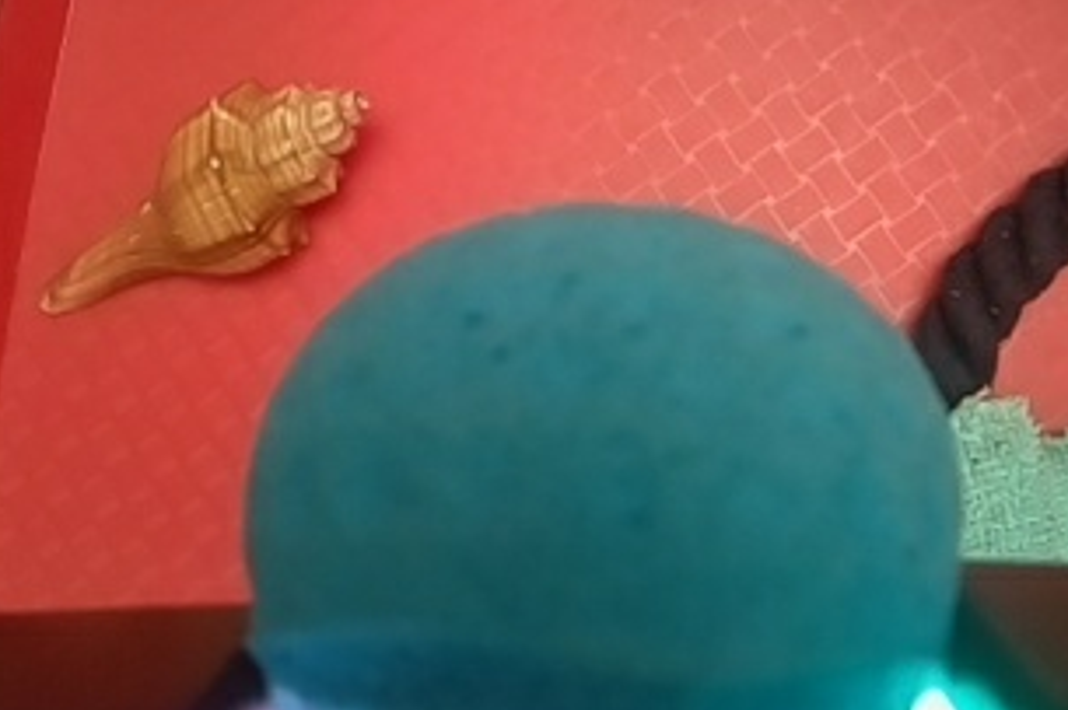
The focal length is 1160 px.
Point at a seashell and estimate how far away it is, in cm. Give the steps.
Position in the image: (250, 159)
Endpoints: (163, 169), (273, 261)
Span in the image = √((273 - 163)² + (261 - 169)²) = 143 px
True span ≈ 2.8 cm
Depth = focal length · true span / span in the image = 1160 · 2.8 / 143 = 22.7 cm
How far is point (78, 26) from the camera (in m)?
0.250
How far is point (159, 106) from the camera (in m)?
0.248
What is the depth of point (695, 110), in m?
0.240
